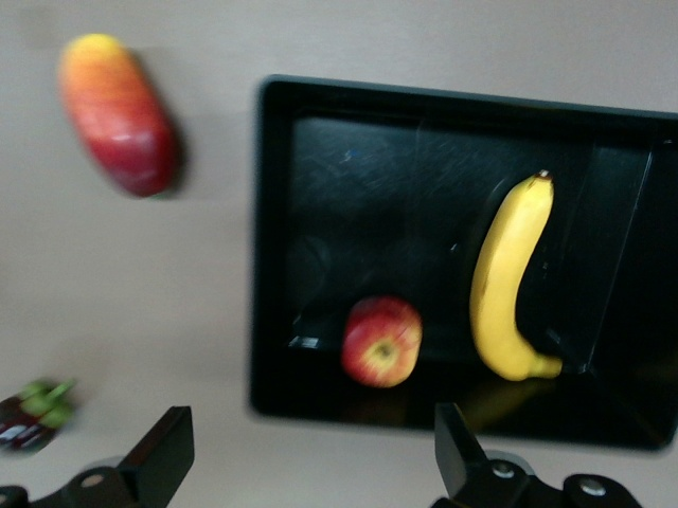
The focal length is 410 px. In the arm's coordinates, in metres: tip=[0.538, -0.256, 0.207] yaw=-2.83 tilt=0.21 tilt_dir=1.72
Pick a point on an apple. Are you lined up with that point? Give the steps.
Apple: at (382, 333)
Where the gripper would land: (338, 256)
Gap right in the picture ≈ 0.037 m
Gap up in the picture ≈ -0.046 m
Picture right, in the arm's axes = (cos(yaw), sin(yaw)) = (cos(-2.83), sin(-2.83)) = (-0.952, -0.307)
Picture up, in the arm's axes = (-sin(yaw), cos(yaw)) = (0.307, -0.952)
Move = gap right · picture right + gap up · picture up = 0.037 · (-0.952, -0.307) + (-0.046) · (0.307, -0.952) = (-0.049, 0.032) m
Goal = tip + move = (0.538, -0.256) + (-0.049, 0.032) = (0.489, -0.224) m
Length of the move = √((-0.049)² + 0.032²) = 0.059 m
Lined up (within 0.02 m)? 0.059 ≥ 0.02, so no
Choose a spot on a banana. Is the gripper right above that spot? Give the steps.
Banana: at (516, 228)
Where the gripper would land: (338, 256)
Gap right in the picture ≈ 0.145 m
Gap up in the picture ≈ 0.032 m
Picture right, in the arm's axes = (cos(yaw), sin(yaw)) = (cos(-2.83), sin(-2.83)) = (-0.952, -0.307)
Picture up, in the arm's axes = (-sin(yaw), cos(yaw)) = (0.307, -0.952)
Move = gap right · picture right + gap up · picture up = 0.145 · (-0.952, -0.307) + 0.032 · (0.307, -0.952) = (-0.128, -0.075) m
Goal = tip + move = (0.538, -0.256) + (-0.128, -0.075) = (0.410, -0.331) m
Length of the move = √((-0.128)² + (-0.075)²) = 0.148 m
Lined up (within 0.02 m)? 0.148 ≥ 0.02, so no
